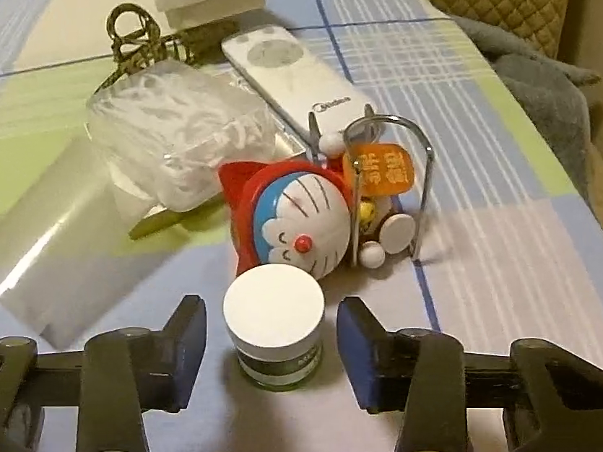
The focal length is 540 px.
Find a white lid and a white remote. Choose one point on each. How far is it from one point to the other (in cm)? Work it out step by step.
White lid: at (273, 307), depth ≈ 16.2 cm
White remote: at (269, 56), depth ≈ 30.0 cm
Difference in the image plane ≈ 10.8 cm
Depth difference = 30.0 − 16.2 = 13.8 cm
Total distance = √(difference in the image plane² + depth difference²) = √(10.8² + 13.8²) = 17.5 cm
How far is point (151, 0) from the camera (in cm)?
40.4
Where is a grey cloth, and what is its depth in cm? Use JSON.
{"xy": [546, 85], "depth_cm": 64.8}
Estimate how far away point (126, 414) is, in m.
0.069
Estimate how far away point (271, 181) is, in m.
0.184
